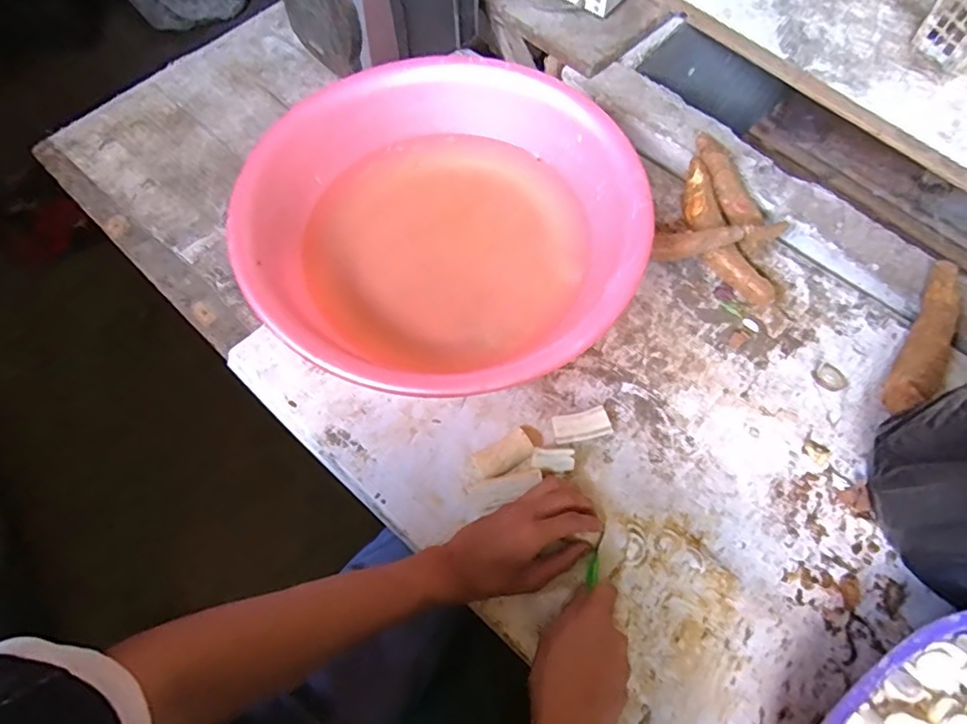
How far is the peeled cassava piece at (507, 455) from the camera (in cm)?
55.4
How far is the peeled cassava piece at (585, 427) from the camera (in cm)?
56.5
